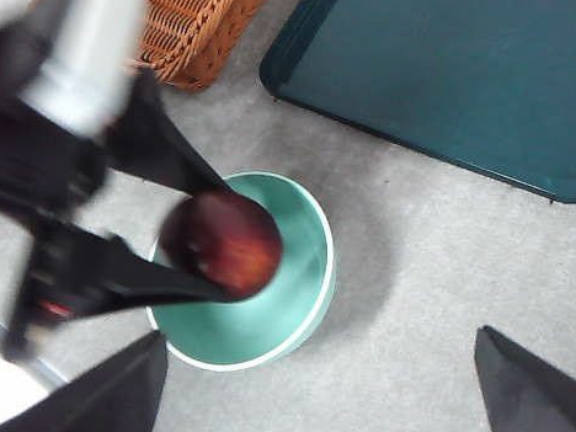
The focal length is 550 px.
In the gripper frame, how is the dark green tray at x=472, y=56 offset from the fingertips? Right by 105 millimeters, up by 34 millimeters and forward by 297 millimeters
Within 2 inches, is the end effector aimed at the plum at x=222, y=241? No
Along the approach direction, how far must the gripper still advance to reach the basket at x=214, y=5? 326 millimeters
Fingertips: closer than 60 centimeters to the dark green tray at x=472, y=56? Yes
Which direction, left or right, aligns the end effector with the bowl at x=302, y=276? Left
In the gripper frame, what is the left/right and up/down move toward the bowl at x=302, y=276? Left by 12 millimeters and down by 93 millimeters
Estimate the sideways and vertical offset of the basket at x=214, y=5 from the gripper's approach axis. Left by 77 millimeters and up by 66 millimeters
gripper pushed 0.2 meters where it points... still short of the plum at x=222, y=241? No
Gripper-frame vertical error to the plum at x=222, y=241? Down by 39 millimeters
